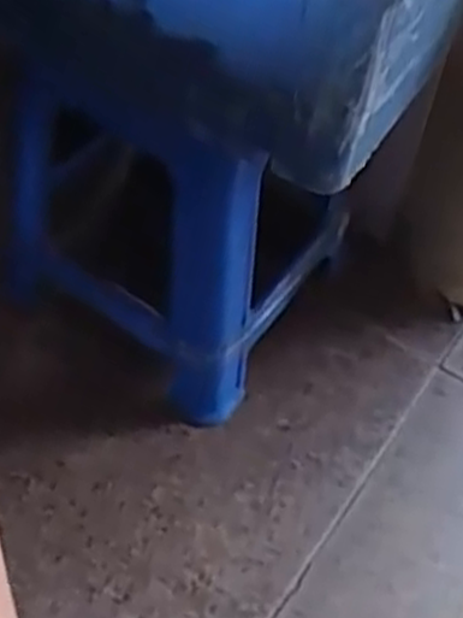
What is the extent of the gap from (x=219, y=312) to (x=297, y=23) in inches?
16.52

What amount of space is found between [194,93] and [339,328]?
56.5 cm

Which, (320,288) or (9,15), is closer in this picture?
(9,15)

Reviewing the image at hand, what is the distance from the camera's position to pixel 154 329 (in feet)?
3.64

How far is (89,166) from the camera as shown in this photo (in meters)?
1.03

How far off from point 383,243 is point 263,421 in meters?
0.30

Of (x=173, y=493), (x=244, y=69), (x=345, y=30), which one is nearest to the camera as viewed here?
(x=345, y=30)

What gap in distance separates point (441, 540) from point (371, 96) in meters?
0.60

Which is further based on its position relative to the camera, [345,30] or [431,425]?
[431,425]

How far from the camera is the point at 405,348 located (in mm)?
1280

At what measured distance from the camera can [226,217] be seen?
922 mm

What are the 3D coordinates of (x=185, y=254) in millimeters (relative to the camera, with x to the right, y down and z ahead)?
(-48, -58, 1004)

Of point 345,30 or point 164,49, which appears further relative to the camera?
point 164,49

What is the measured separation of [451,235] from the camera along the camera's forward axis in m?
1.24

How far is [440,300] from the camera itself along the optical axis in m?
1.31

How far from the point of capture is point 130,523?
3.581 feet

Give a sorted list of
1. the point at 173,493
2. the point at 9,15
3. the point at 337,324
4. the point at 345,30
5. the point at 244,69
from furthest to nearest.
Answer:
the point at 337,324 > the point at 173,493 > the point at 9,15 > the point at 244,69 > the point at 345,30

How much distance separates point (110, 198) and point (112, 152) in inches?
2.39

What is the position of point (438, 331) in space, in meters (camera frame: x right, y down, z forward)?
(0.277, 0.030, 1.286)

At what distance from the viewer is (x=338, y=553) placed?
113.0 centimetres

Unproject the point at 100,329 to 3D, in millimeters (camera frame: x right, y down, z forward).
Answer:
(-160, 24, 1166)

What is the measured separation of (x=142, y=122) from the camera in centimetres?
89.4

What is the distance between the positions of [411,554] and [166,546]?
281mm
